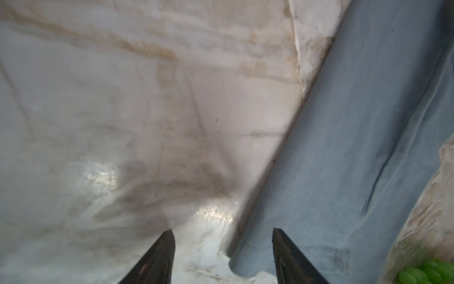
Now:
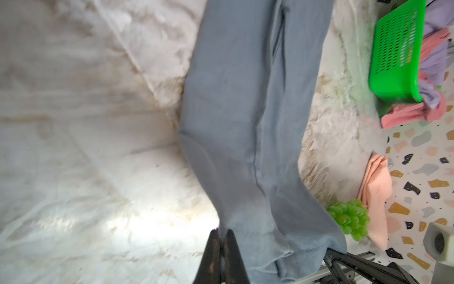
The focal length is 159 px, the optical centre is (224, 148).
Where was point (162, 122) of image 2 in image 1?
[295, 100]
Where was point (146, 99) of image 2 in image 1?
[287, 61]
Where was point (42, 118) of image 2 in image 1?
[166, 56]
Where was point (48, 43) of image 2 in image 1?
out of view
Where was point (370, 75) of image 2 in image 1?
out of view
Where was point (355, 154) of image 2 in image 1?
out of view
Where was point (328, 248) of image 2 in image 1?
out of view
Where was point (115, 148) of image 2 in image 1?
[235, 124]
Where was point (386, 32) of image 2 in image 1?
out of view
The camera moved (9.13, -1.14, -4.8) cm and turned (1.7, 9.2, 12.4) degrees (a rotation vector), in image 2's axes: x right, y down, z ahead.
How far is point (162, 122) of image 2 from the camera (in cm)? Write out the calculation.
Same point in image 1: (295, 100)
Lens distortion: small
With the camera's turn undone = (295, 100) rotated by (-1.7, -9.2, -12.4) degrees = (255, 97)
Parallax in x = 255 - 162 = 93 px
Pixels from centre = 255 - 224 = 31 px
Depth = (focal length * move right - pixels from centre * move ahead) / parallax = (159 * 9.13 - 31 * (-4.8)) / 93 = (1451.67 - (-148.8)) / 93 = 1600.47 / 93 = 17.2 cm
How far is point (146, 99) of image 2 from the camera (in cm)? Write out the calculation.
Same point in image 1: (287, 61)
Lens distortion: small, but non-square pixels can throw off triangulation
Estimated depth ~ 16.1 cm
